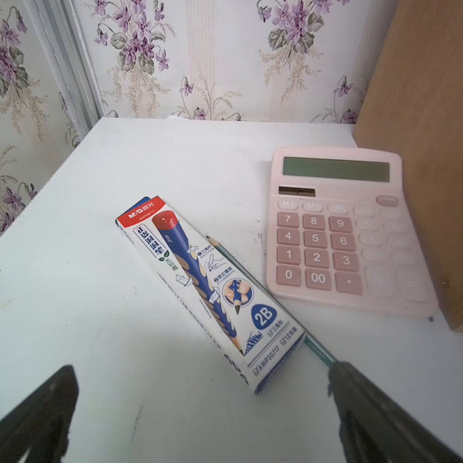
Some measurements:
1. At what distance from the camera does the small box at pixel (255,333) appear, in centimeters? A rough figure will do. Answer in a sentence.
In this image, the depth of the small box at pixel (255,333) is roughly 17 centimeters.
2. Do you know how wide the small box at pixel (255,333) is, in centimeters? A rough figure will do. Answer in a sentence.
The true width of the small box at pixel (255,333) is 5 centimeters.
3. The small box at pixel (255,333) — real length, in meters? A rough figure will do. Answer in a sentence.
Judging from the image, the small box at pixel (255,333) is about 0.19 meters long.
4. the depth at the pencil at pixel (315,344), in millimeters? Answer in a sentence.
The pencil at pixel (315,344) has a depth from the camera of 177 millimeters.
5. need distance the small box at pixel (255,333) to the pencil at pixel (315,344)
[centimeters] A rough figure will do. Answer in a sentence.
The small box at pixel (255,333) and the pencil at pixel (315,344) sit about 4 centimeters from each other.
